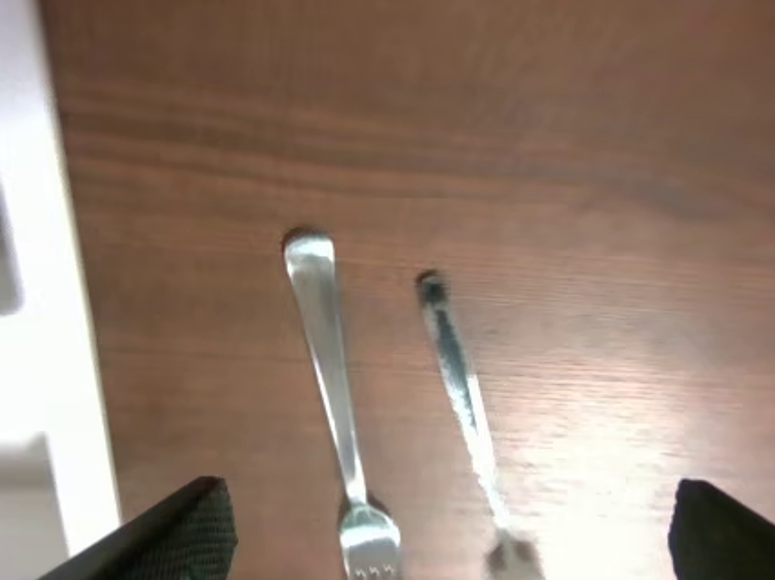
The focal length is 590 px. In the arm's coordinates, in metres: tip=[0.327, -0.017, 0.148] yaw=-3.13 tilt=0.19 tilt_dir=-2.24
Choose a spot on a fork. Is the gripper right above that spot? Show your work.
Fork: pixel (368, 530)
Spot straight below the gripper: (401, 275)
Gap right in the image ≈ -0.017 m
Gap up in the image ≈ -0.122 m
Image right, in the arm's axes = (cos(yaw), sin(yaw)) = (cos(-3.13), sin(-3.13)) = (-1.000, -0.012)
Image up, in the arm's axes = (-sin(yaw), cos(yaw)) = (0.012, -1.000)
Move = gap right · image right + gap up · image up = -0.017 · (-1.000, -0.012) + (-0.122) · (0.012, -1.000) = (0.016, 0.122) m
New position = tip + move = (0.327, -0.017) + (0.016, 0.122) = (0.343, 0.105) m
Length of the move = √(0.016² + 0.122²) = 0.123 m
Lined up (within 0.02 m)? 0.123 ≥ 0.02, so no
